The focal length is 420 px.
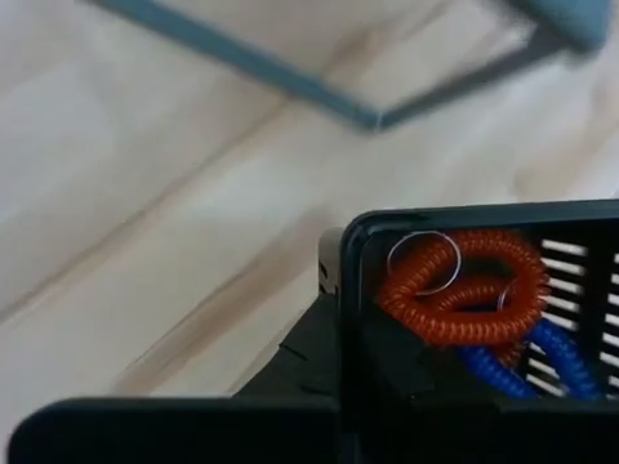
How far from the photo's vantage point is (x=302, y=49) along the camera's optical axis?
0.24 m

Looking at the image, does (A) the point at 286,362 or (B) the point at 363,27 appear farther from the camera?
(B) the point at 363,27

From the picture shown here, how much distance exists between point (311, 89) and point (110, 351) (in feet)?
0.57

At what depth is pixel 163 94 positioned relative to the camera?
20.7 cm

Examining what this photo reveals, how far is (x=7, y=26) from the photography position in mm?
180

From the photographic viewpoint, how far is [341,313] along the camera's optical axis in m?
0.09

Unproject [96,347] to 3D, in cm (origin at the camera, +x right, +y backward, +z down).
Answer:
(-9.8, -18.9, 5.3)

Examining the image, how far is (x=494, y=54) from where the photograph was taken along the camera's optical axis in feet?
1.01

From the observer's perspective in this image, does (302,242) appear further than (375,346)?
Yes

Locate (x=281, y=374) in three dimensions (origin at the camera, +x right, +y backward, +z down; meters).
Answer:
(-0.004, -0.064, 0.022)

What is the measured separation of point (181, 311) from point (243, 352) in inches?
1.58

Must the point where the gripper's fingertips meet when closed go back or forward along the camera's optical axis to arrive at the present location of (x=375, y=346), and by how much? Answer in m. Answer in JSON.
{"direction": "back", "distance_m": 0.034}

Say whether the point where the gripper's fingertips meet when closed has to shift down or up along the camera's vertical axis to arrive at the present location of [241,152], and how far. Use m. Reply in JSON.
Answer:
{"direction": "up", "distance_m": 0.063}

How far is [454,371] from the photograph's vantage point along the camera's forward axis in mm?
66

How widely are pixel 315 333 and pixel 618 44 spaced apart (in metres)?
0.46

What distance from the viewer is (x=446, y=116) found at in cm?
28.7

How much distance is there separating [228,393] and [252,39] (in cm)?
19.0

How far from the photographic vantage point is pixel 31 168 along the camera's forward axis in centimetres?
18.2

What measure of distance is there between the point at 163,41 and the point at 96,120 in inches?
2.07

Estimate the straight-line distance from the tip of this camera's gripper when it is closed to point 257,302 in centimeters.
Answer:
12.1

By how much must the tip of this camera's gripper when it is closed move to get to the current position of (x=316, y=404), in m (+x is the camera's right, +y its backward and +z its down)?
(-0.008, 0.074, -0.006)

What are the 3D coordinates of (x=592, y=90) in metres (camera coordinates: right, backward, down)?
(0.246, -0.365, -0.123)

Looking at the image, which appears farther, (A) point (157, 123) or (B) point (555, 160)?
(B) point (555, 160)

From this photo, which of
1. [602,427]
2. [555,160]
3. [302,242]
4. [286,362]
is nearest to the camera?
[602,427]

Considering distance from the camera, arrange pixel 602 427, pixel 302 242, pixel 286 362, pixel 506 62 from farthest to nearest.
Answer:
pixel 302 242
pixel 506 62
pixel 286 362
pixel 602 427

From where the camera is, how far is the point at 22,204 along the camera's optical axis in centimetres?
17.9

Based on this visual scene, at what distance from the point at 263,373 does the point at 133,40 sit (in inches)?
7.72
